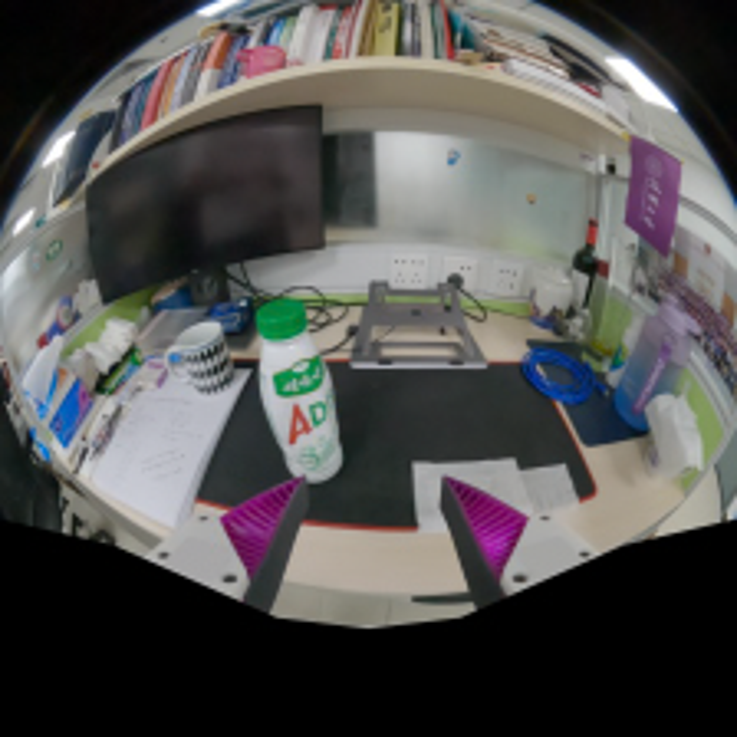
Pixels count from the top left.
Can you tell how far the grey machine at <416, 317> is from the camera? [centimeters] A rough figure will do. 53 cm
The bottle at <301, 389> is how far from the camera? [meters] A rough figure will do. 0.23 m
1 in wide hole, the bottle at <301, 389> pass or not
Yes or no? no
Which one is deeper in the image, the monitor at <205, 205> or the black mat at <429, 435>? the monitor
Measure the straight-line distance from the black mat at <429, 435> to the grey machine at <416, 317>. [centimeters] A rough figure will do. 25 cm
